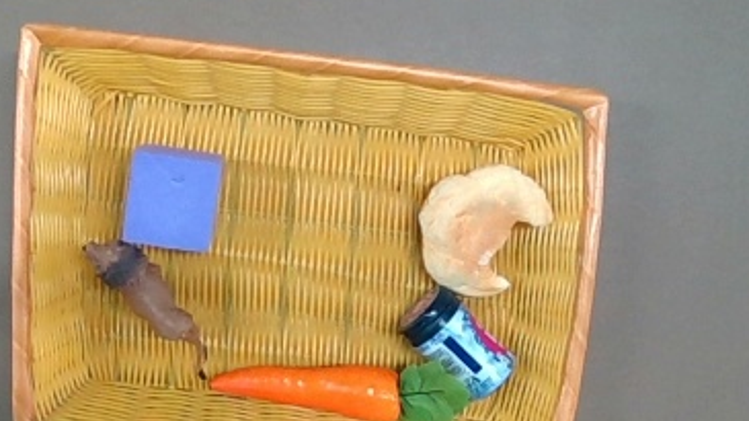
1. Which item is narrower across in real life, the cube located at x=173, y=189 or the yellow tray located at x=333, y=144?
the cube
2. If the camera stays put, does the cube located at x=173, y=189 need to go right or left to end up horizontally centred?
right
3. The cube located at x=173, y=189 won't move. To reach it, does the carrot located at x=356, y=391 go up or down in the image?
up
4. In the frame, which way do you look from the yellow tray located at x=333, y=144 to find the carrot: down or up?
down
